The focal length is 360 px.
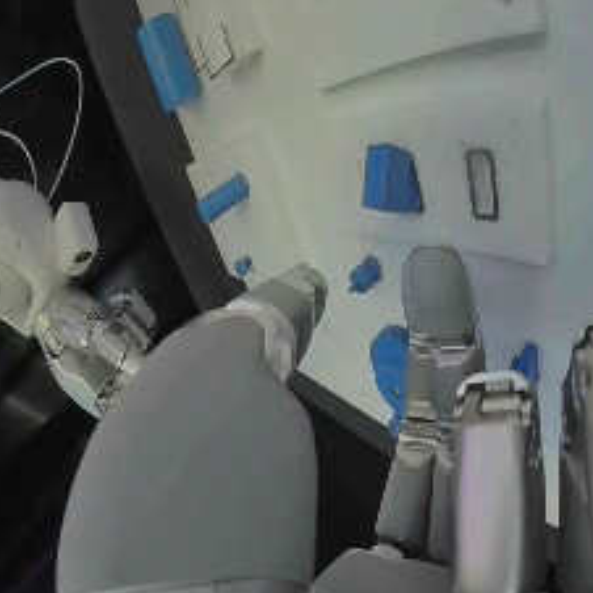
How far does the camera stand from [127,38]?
1.298ft

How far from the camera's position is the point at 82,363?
1.013 ft

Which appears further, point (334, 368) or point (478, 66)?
point (334, 368)

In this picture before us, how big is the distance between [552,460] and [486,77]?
0.541 ft

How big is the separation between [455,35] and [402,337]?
0.145 metres

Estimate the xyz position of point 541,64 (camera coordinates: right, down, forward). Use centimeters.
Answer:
(7.6, -6.4, 9.0)

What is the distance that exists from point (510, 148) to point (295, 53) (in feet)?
0.408

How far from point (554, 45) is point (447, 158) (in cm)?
5.6

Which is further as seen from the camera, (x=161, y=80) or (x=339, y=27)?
(x=161, y=80)

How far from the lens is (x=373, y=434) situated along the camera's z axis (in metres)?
0.353

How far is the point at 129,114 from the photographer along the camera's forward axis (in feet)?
1.770

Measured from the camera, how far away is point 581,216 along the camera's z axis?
0.100 meters

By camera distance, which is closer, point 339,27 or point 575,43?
point 575,43

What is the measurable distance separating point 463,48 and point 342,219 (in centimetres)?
11.6

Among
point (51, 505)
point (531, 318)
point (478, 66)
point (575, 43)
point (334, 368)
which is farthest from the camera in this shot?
point (51, 505)

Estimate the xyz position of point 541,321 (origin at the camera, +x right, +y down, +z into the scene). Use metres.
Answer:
(0.108, 0.007, 0.134)

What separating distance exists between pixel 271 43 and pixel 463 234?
14.1cm

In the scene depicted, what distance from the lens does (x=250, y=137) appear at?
0.258 meters

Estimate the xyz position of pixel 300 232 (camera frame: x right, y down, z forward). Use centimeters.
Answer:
(0.3, -3.9, 26.9)

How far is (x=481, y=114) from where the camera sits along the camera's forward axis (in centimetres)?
11.2

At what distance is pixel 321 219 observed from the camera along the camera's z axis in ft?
0.781

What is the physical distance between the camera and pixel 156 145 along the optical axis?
49.3 cm

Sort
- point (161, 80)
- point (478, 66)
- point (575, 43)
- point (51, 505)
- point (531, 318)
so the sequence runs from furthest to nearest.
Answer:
point (51, 505), point (161, 80), point (531, 318), point (478, 66), point (575, 43)
